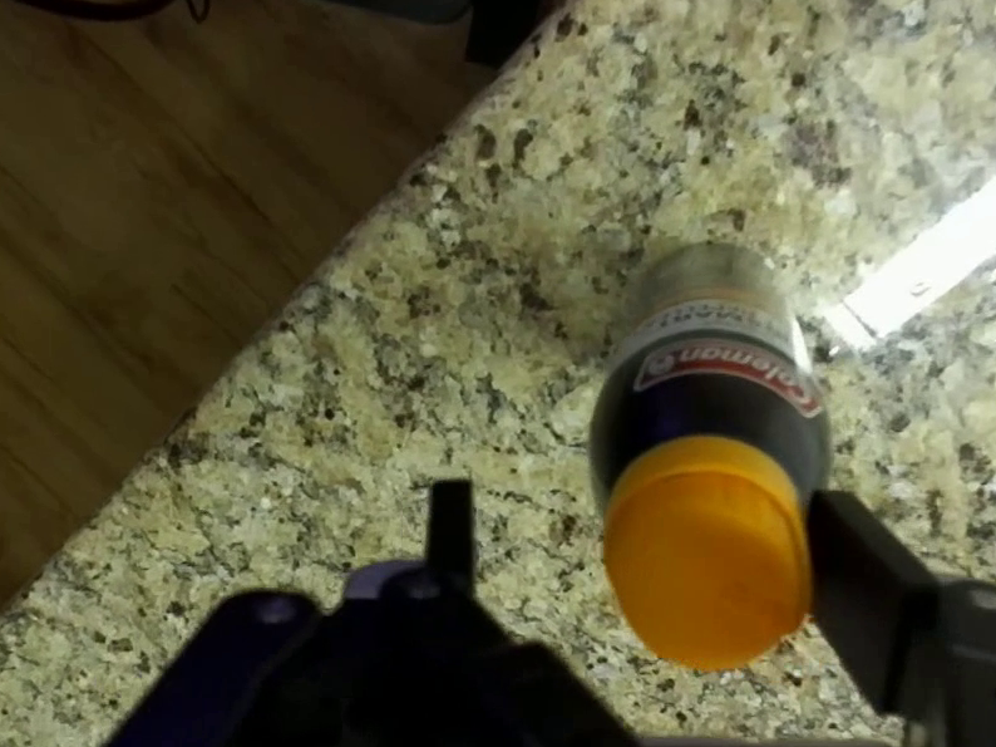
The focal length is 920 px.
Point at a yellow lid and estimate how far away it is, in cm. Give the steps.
Location: (709, 563)
Endpoints: (688, 437), (723, 667)
Span in the image = sqrt((723 - 688)^2 + (667 - 437)^2) = 233 px
Physical span: about 3.9 cm
Depth = focal length * physical span / span in the image = 920 * 3.9 / 233 = 15.4 cm
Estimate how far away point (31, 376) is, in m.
1.393
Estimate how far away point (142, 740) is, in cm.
9.2
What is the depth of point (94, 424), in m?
1.403
